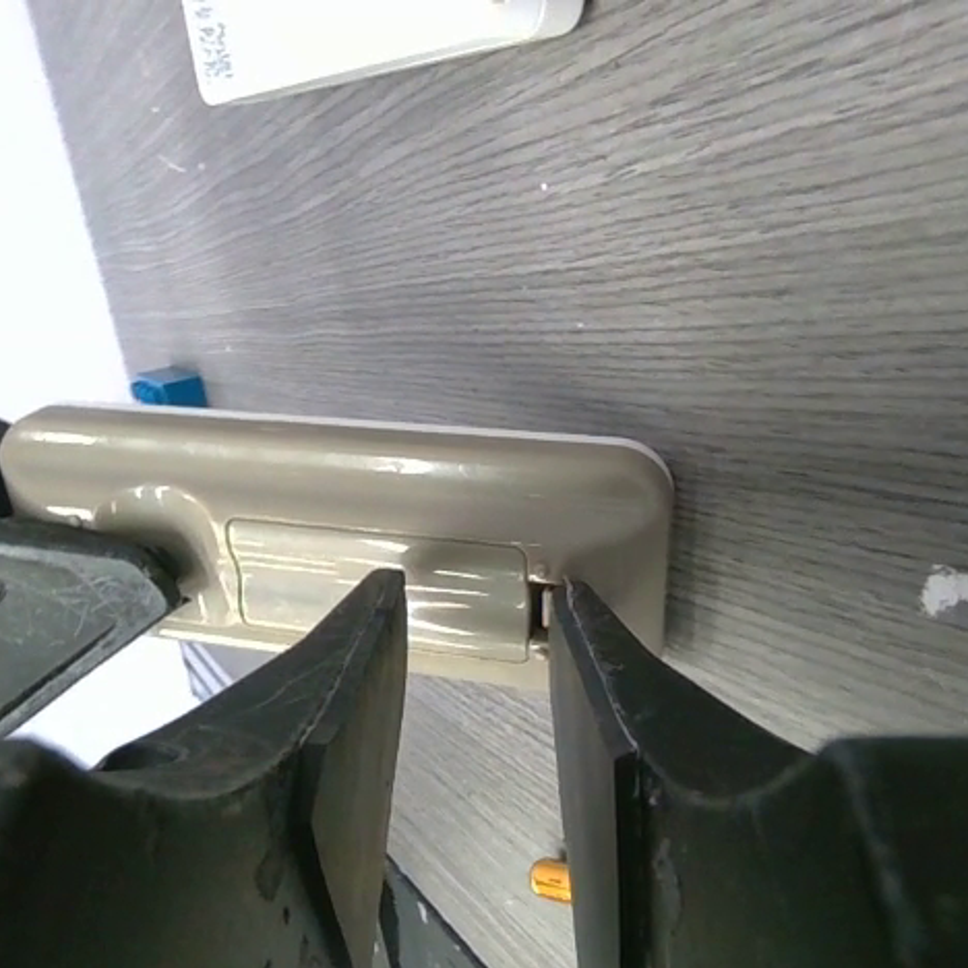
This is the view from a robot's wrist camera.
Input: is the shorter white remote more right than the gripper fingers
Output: no
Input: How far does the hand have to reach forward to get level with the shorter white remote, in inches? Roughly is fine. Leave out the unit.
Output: 5
